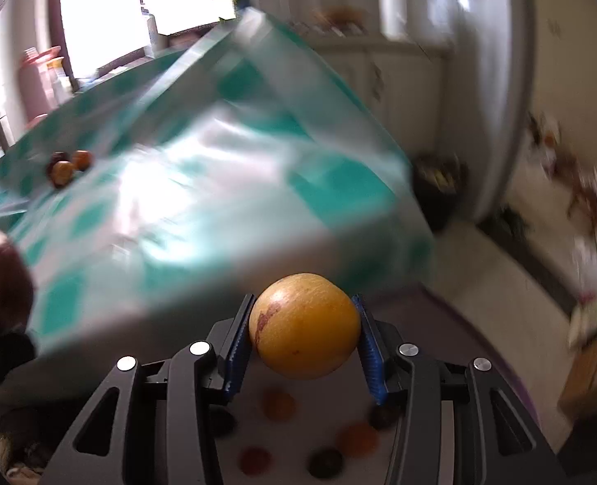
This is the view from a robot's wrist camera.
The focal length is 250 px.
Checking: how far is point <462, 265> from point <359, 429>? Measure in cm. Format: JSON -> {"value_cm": 84.4}
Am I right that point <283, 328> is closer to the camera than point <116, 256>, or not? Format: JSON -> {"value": true}
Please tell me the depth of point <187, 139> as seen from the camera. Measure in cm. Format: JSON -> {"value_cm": 26.6}
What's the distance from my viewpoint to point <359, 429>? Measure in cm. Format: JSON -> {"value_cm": 21.8}
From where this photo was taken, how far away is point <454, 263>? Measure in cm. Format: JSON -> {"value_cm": 84.1}
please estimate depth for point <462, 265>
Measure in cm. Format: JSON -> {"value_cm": 83.0}
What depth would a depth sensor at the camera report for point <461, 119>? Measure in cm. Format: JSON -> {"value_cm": 78.7}
